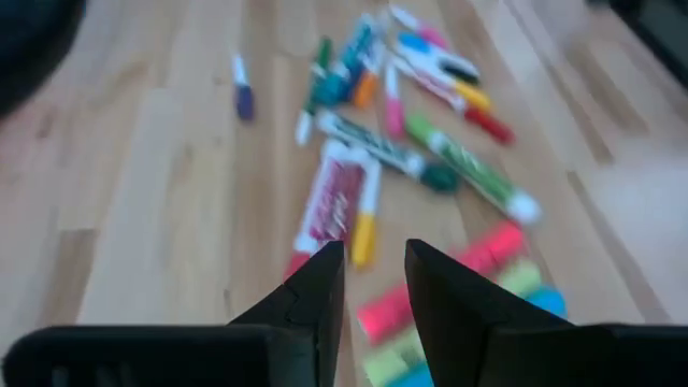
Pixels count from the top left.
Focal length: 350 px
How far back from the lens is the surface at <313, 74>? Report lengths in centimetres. 33.4 cm.
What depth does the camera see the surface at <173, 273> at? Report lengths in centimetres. 23.7 cm.
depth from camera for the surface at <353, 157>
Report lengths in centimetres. 26.3 cm.
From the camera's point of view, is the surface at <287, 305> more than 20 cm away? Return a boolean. False
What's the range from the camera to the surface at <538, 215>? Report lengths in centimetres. 24.9 cm.
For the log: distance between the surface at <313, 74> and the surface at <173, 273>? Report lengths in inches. 8.4 in.
